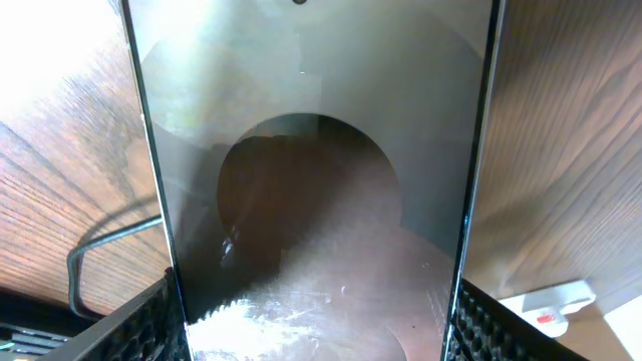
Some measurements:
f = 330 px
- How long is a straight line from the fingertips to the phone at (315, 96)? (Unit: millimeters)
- ~57 mm.
